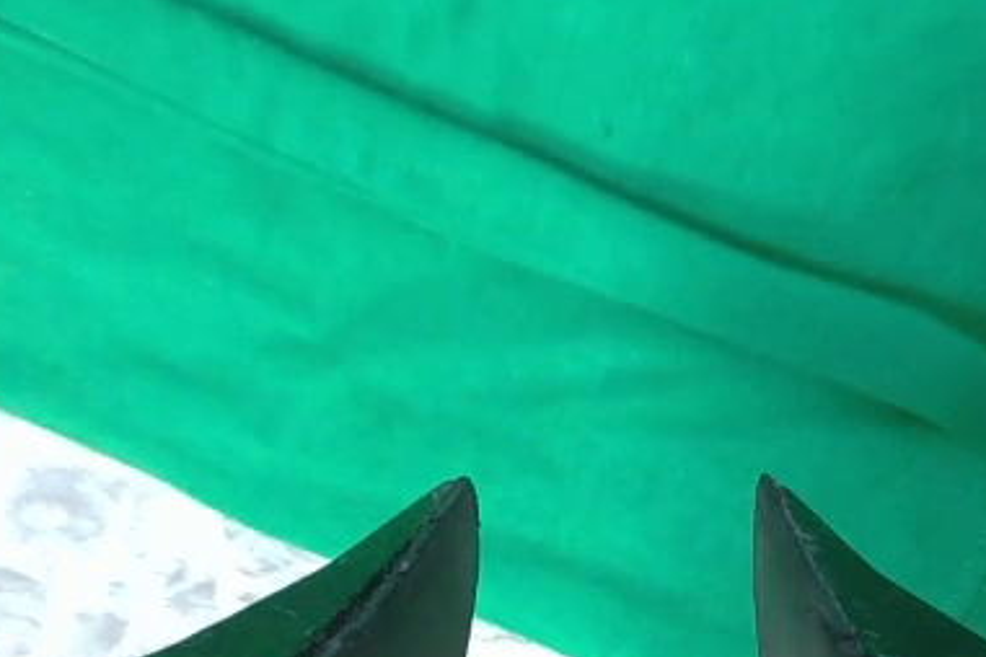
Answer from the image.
Q1. Find: distance between gripper tips and the green cloth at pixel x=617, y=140.
A1. 7.8 centimeters

